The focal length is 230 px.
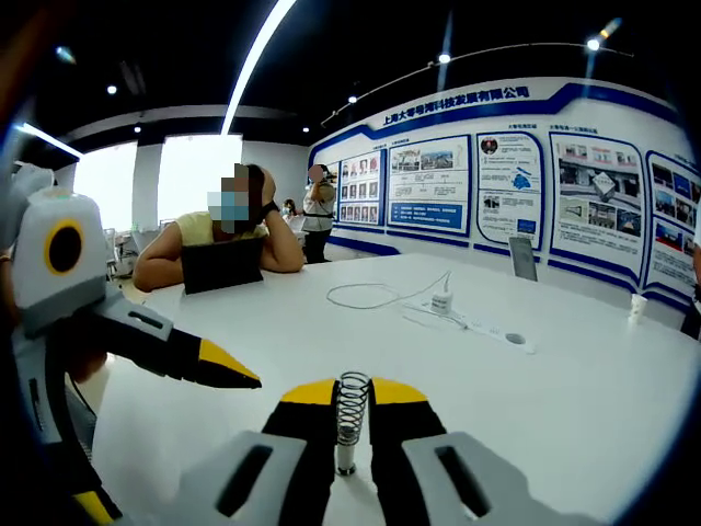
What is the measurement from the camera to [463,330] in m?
0.37

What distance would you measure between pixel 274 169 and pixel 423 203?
323.6 cm

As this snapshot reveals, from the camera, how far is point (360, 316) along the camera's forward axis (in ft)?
1.40

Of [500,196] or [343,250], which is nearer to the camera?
[500,196]

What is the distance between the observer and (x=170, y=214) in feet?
10.19

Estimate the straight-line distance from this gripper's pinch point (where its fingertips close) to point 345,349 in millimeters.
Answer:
197

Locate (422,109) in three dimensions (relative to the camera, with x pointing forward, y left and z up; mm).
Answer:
(2168, -806, 1935)

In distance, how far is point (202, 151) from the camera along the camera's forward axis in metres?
3.17

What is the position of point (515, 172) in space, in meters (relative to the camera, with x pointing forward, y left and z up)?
(1.536, -1.422, 0.871)

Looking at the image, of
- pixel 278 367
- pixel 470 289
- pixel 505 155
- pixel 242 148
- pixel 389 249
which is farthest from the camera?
pixel 242 148

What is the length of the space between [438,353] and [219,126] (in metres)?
4.96

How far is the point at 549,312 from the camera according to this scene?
421 millimetres

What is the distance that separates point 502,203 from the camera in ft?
5.62

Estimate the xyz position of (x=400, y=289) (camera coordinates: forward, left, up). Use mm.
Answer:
(589, -118, -49)

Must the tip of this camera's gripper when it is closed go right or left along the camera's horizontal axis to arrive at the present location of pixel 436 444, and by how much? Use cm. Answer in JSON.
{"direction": "right", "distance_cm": 1.9}

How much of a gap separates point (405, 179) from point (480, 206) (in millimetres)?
1033

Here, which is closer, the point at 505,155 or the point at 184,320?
the point at 184,320

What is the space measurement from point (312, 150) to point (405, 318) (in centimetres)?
489.6

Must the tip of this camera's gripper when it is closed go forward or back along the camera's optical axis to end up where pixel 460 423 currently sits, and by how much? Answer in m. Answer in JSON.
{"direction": "forward", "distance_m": 0.047}

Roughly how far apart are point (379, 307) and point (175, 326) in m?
0.40

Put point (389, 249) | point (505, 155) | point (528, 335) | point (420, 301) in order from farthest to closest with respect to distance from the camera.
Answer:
point (389, 249) > point (505, 155) > point (420, 301) > point (528, 335)

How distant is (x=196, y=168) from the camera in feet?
10.48

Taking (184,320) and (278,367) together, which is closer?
(278,367)

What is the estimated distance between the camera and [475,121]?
1.70 m

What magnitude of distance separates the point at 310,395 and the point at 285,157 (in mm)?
5020

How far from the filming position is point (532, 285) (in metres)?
0.68

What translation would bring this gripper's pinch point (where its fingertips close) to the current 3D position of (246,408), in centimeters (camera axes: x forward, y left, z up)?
(5.8, 11.3, -7.7)
